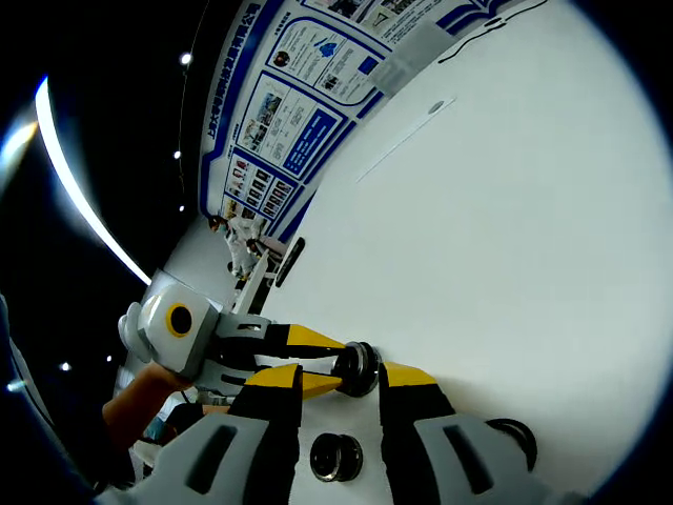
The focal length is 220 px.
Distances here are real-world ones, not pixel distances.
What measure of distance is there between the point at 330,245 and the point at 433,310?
11.14 inches

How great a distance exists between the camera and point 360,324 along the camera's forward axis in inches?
8.02

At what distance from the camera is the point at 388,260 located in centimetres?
21.8

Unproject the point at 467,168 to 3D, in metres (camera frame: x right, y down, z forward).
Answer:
(0.118, -0.086, 0.172)

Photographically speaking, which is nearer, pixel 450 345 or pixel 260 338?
pixel 450 345

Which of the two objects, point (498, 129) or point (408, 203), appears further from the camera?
point (408, 203)

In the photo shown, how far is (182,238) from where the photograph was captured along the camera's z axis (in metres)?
3.596

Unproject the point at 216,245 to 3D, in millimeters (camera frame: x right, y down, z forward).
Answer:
(-2433, -304, 3862)

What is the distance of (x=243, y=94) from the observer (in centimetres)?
168.7

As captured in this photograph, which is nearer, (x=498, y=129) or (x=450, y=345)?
(x=450, y=345)

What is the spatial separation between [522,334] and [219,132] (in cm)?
308.8

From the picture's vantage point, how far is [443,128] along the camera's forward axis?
24.8 cm

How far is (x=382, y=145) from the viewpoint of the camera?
1.509ft

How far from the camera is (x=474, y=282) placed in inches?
4.68

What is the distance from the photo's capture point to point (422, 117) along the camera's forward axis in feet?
1.105

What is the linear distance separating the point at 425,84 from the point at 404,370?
681 millimetres

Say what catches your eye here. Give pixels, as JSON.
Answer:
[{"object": "ring", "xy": [526, 437]}]

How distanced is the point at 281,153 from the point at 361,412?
2654 millimetres
